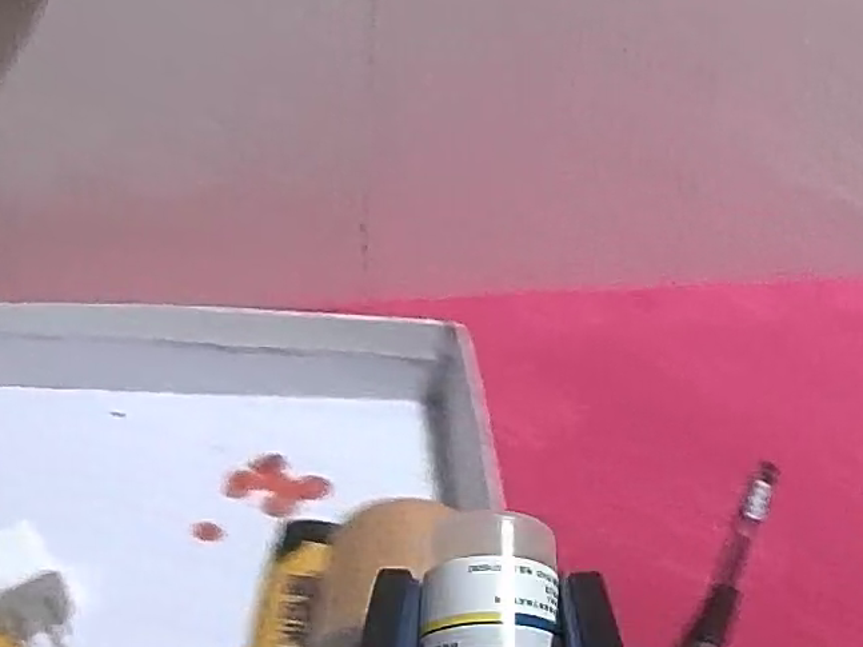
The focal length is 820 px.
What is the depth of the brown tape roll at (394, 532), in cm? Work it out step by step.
Physical size ≈ 5.0 cm
Edge pixels: (311, 622), (429, 500)
Size in pixels = sqrt((429 - 311)^2 + (622 - 500)^2) = 170 px
Depth = focal length * physical size / size in pixels = 820 * 5.0 / 170 = 24.1 cm
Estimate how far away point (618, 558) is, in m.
0.31
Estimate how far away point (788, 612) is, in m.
0.29
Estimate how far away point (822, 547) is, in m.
0.32
